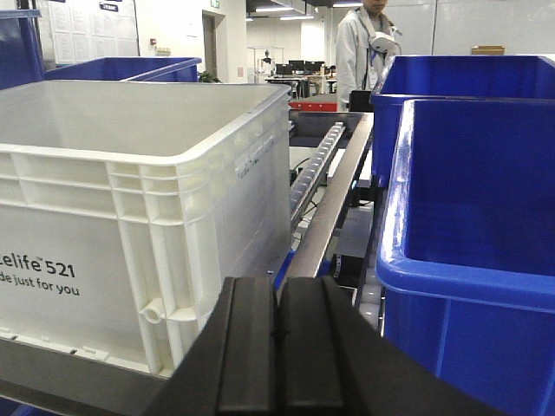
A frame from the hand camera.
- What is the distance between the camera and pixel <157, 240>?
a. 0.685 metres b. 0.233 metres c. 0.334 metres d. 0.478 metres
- c.
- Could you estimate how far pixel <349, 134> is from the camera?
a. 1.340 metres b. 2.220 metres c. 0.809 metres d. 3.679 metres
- a.
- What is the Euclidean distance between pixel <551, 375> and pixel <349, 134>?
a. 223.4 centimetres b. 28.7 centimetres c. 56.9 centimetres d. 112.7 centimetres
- d.
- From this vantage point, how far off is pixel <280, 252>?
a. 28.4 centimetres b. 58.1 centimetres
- b.
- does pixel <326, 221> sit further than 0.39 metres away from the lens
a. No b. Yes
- b.
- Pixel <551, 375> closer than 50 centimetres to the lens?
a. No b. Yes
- b.
